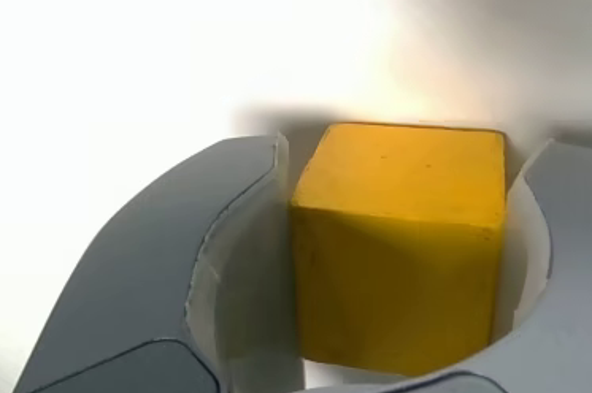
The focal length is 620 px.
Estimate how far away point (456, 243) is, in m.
0.110
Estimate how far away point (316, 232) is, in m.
0.117
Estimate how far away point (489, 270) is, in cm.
11.1
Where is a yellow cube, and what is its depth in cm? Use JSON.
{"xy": [399, 268], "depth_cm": 11.6}
